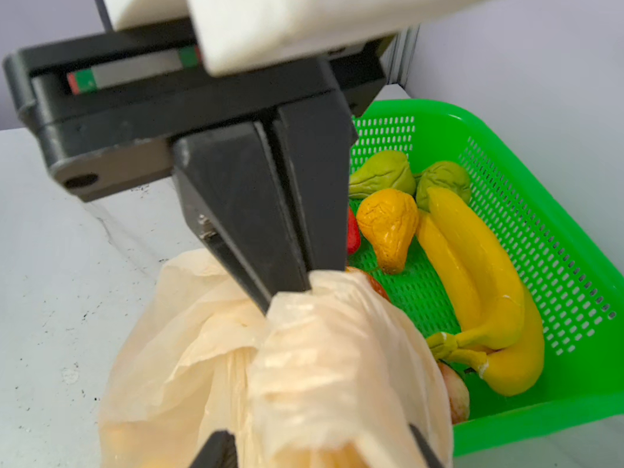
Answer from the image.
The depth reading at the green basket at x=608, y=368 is 0.317 m.
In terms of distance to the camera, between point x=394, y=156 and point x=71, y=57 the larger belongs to point x=394, y=156.
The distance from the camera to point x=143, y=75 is 0.090 m.
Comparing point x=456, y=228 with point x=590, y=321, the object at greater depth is point x=456, y=228.
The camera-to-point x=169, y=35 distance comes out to 0.092 m.
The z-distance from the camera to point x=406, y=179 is 0.469 m.
